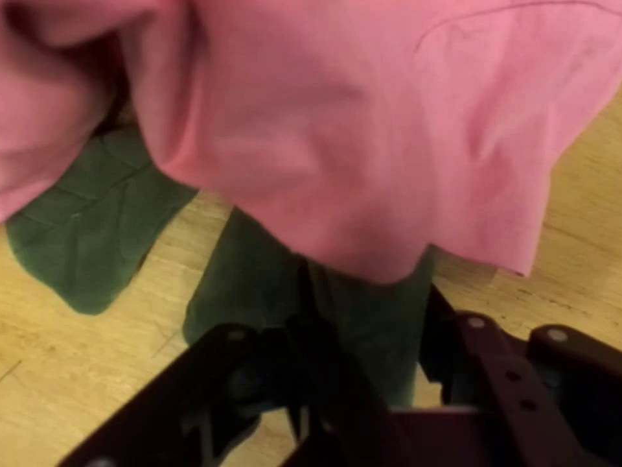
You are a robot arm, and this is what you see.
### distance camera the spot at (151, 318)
7.0 in

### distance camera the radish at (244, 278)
5.9 in

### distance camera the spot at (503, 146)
5.9 in

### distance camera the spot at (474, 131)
5.8 in

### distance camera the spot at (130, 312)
7.0 in

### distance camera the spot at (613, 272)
6.9 in

